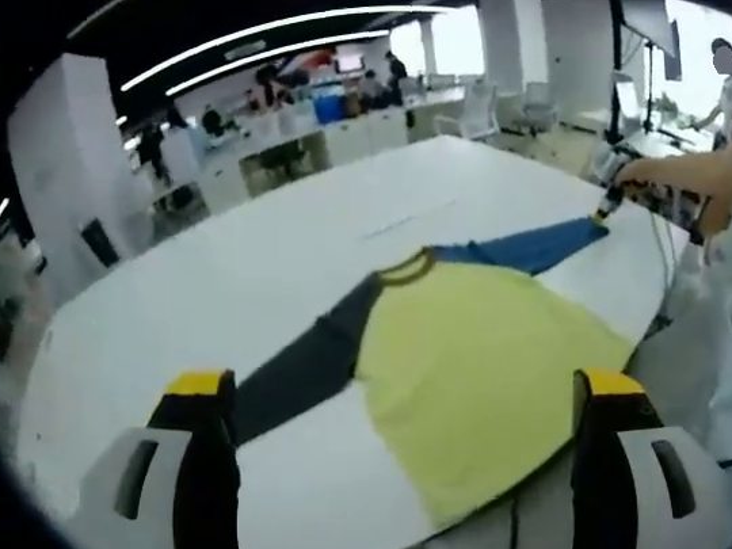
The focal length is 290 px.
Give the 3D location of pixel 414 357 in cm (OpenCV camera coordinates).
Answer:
(6.7, 12.0, 40.1)

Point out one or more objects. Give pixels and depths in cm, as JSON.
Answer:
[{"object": "shirt", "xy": [479, 354], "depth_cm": 37.7}, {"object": "white table", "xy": [228, 286], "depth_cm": 64.7}]

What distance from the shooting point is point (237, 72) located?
4.32 m

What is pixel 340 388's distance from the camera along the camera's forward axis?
0.39 m

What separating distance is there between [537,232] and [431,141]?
86.3 cm

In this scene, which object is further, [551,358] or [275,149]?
[275,149]

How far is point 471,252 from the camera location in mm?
554

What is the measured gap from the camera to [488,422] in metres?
0.30

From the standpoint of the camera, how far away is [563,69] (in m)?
2.97

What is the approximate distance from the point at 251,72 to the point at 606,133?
6.11 m

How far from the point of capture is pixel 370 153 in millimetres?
2478

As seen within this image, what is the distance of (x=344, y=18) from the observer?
12.799ft

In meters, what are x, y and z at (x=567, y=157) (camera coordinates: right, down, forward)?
(2.385, -1.377, 2.613)

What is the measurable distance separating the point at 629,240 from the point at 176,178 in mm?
2777

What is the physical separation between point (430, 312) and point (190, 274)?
683 millimetres

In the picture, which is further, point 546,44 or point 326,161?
point 546,44

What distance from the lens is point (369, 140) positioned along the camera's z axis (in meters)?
2.39

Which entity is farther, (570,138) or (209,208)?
(570,138)
